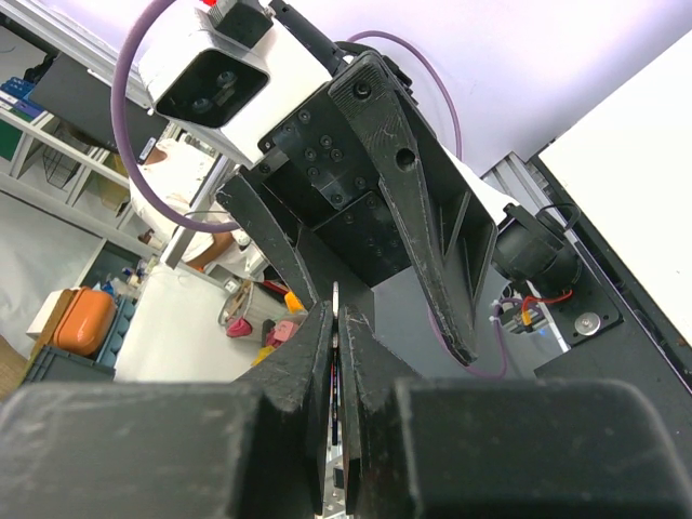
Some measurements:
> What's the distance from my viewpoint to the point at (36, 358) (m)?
1.832 meters.
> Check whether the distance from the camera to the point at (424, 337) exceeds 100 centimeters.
No.
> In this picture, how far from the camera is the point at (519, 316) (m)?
0.592 meters.
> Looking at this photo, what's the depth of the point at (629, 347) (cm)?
47.1 centimeters.
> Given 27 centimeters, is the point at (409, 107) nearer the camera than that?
Yes.
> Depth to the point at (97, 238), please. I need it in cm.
279.2 centimeters.
